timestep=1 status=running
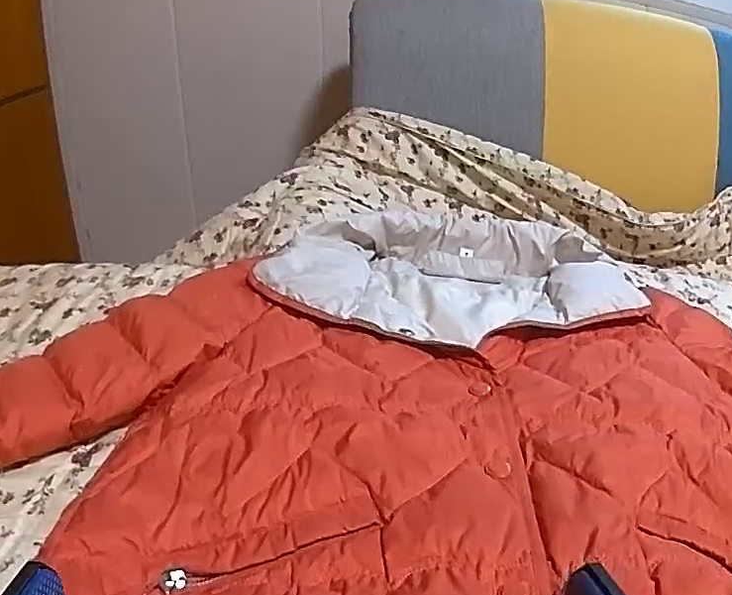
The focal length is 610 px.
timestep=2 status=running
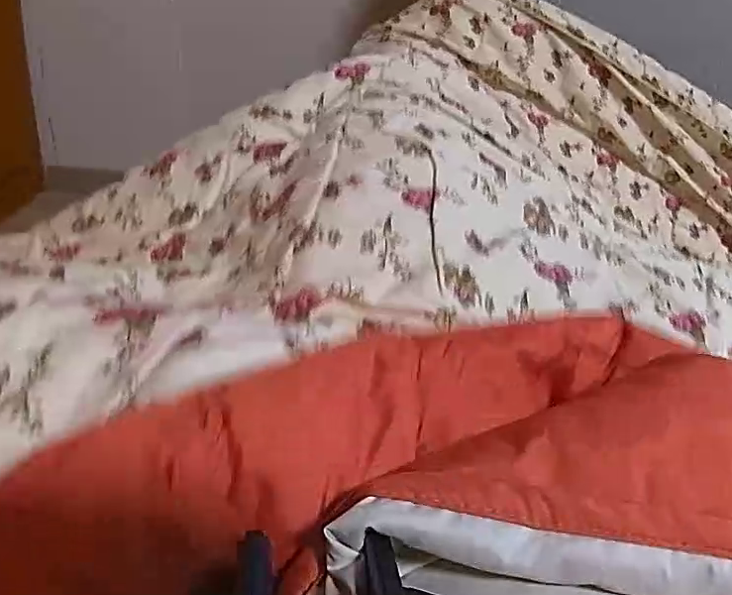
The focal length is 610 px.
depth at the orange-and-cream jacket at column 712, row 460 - 11.5 centimeters
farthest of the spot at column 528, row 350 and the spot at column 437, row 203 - the spot at column 437, row 203
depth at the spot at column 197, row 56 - 117.2 centimeters
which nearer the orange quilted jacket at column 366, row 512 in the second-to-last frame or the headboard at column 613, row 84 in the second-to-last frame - the orange quilted jacket
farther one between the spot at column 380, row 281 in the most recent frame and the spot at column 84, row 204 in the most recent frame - the spot at column 84, row 204 in the most recent frame
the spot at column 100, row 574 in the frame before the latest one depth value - 27.9 centimeters
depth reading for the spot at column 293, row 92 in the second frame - 50.7 centimeters
